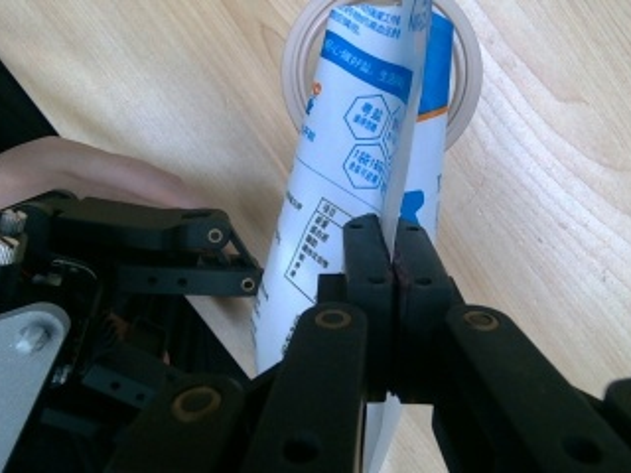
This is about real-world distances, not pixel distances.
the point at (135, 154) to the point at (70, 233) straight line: 0.14m.
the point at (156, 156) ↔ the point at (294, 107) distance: 0.13m.
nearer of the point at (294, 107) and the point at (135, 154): The point at (294, 107).
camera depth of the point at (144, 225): 0.15m.
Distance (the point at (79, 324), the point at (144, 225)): 0.04m.
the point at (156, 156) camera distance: 0.27m.
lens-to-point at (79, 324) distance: 0.14m.
